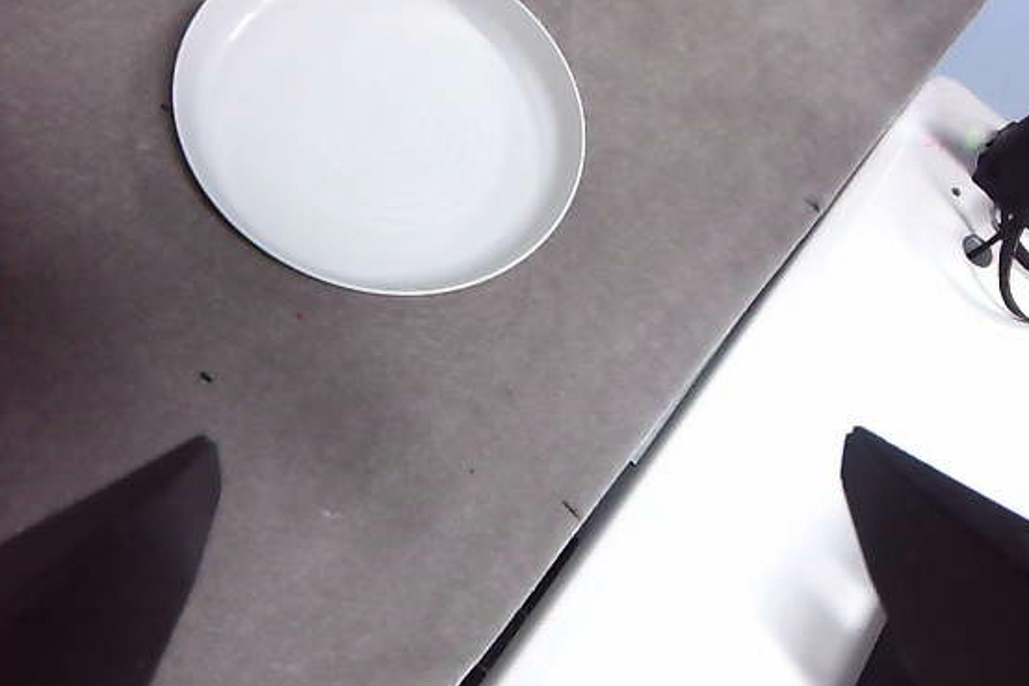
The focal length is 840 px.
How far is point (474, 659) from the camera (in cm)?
32.8
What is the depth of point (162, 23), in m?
0.39
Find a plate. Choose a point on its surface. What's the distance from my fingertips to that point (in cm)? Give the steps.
Where the fingertips would meet: at (540, 454), depth ≈ 12.3 cm
Plate: at (377, 110), depth ≈ 40.1 cm
Forward = object depth − fingertip depth = 40.1 − 12.3 = 27.8 cm
Right of the fingertips ≈ -7.5 cm
Down from the fingertips ≈ -9.7 cm
Total distance = √(forward² + right² + down²) = √(27.8² + (-7.5)² + (-9.7)²) = 30.4 cm
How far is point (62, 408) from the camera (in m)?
0.32
